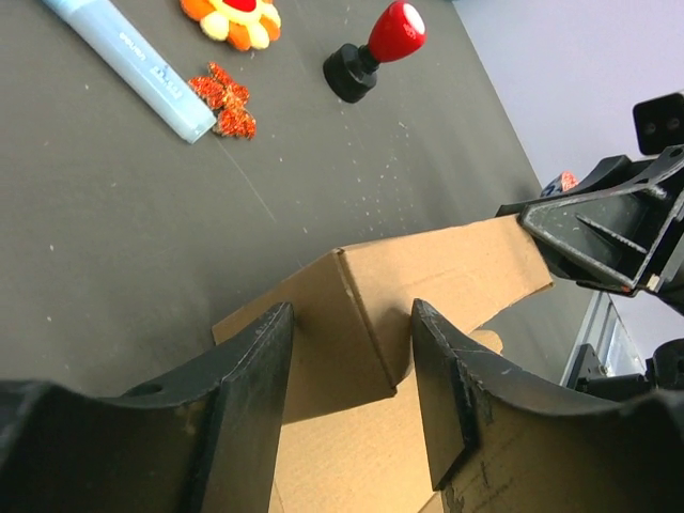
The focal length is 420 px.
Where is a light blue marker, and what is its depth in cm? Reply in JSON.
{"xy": [98, 21], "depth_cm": 18.7}
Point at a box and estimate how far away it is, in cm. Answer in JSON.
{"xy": [353, 446], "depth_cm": 22.8}
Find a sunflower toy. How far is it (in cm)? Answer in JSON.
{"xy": [248, 24], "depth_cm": 25.8}
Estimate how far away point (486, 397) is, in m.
0.068
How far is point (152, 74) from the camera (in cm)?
19.9
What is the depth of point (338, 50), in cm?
32.2
